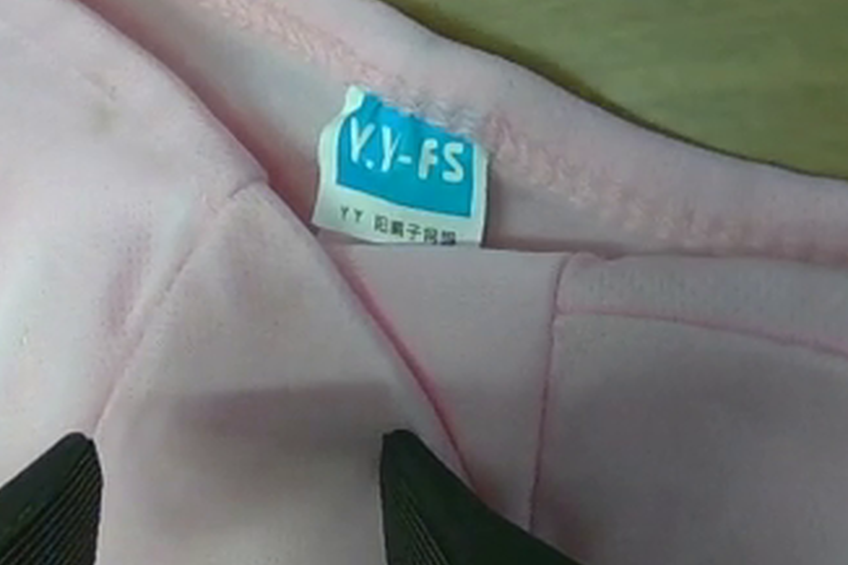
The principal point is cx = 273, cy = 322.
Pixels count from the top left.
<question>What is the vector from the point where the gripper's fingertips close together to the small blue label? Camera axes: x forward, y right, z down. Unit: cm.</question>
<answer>[-1.5, 2.2, -4.0]</answer>
